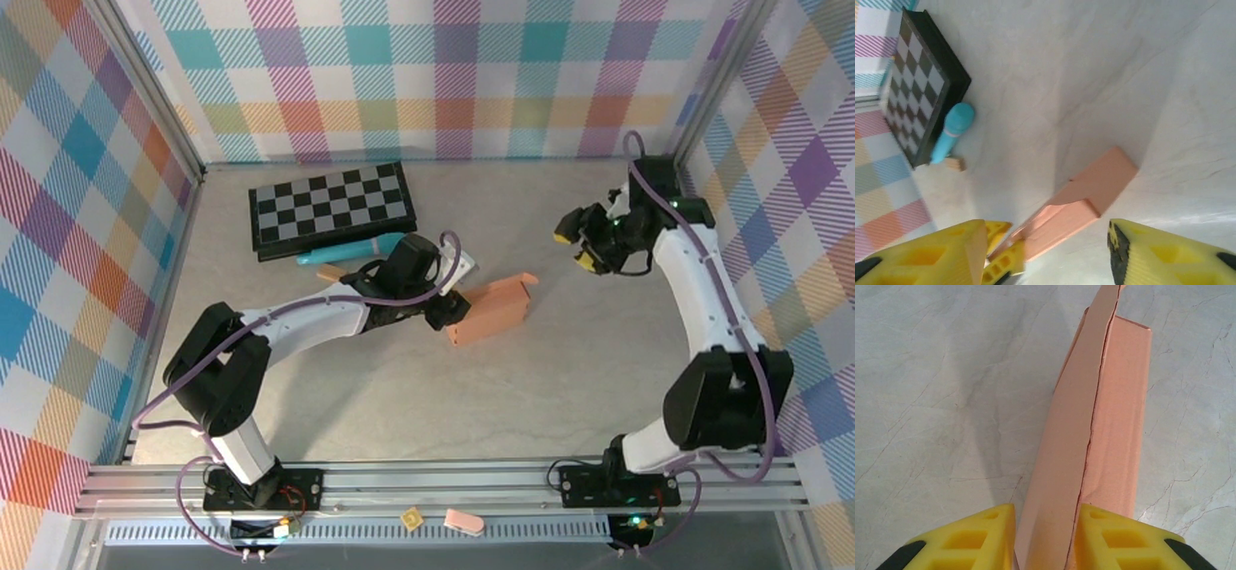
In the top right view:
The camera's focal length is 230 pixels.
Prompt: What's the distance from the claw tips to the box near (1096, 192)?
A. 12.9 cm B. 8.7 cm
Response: A.

